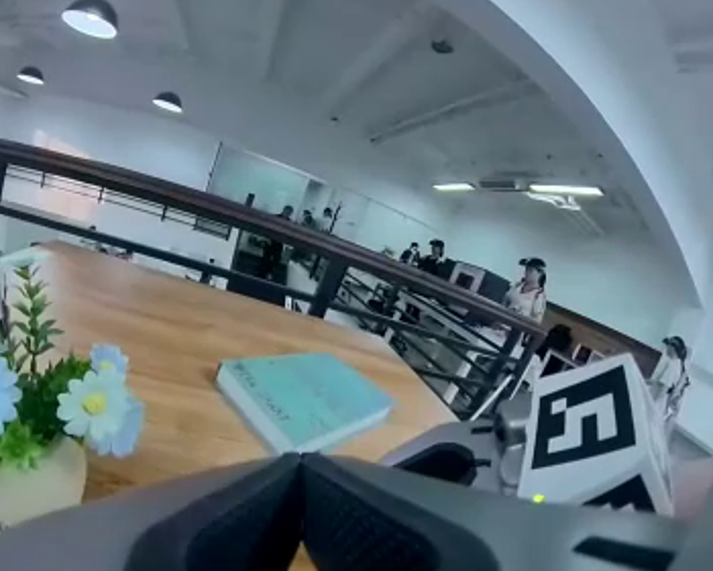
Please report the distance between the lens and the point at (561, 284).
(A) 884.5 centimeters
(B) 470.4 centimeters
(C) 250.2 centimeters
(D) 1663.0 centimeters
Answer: B
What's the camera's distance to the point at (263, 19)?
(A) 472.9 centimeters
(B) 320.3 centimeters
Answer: B
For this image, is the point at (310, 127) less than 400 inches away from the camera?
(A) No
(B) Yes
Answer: B
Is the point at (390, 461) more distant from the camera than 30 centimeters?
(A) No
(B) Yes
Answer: A
